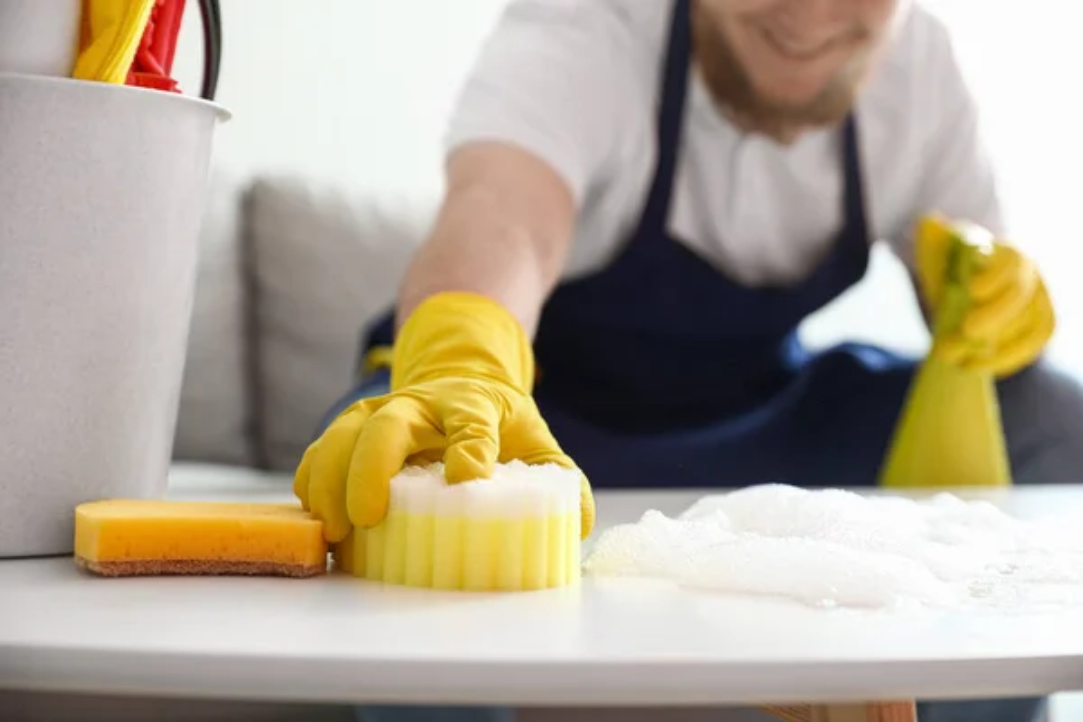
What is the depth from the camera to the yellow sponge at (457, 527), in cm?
56.0
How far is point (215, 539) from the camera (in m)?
0.583
